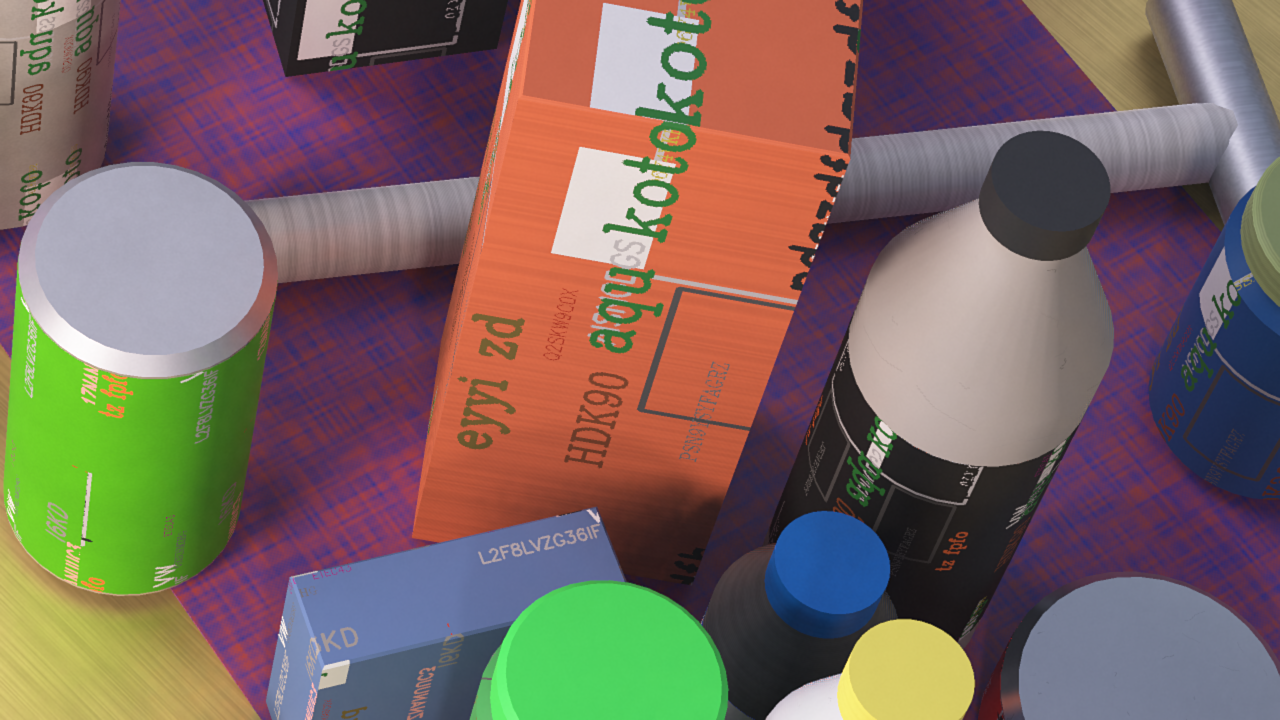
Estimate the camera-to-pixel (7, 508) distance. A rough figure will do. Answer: ~1076 mm.
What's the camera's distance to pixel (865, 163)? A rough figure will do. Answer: ~1169 mm.
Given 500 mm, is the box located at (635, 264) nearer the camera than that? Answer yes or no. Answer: No.
